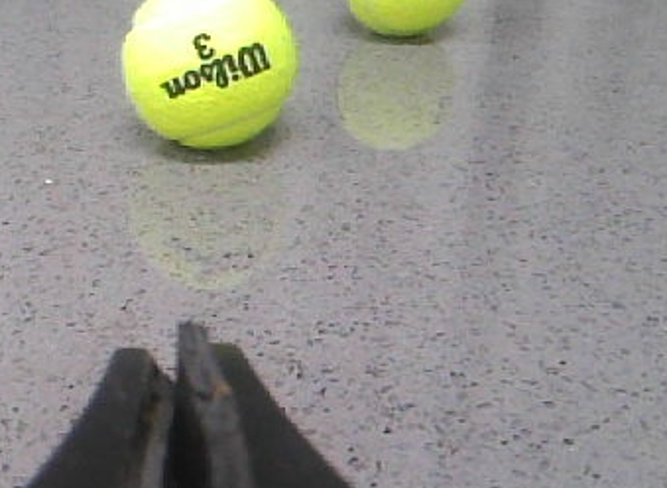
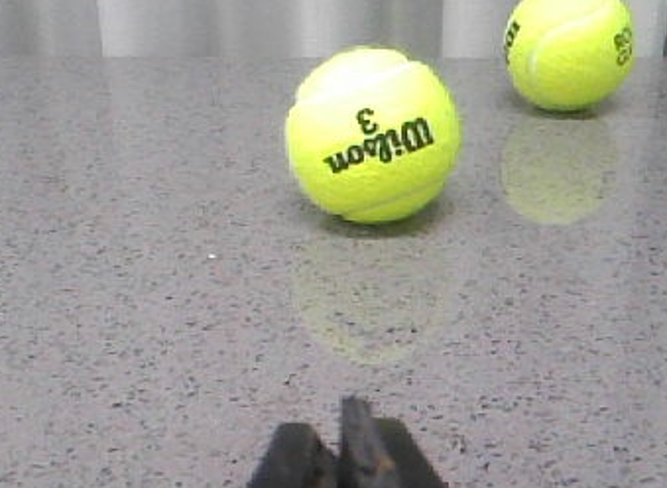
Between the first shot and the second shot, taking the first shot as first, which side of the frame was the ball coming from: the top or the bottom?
the top
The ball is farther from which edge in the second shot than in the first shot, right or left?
left
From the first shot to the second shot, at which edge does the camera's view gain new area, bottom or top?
top
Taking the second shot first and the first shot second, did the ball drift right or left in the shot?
left
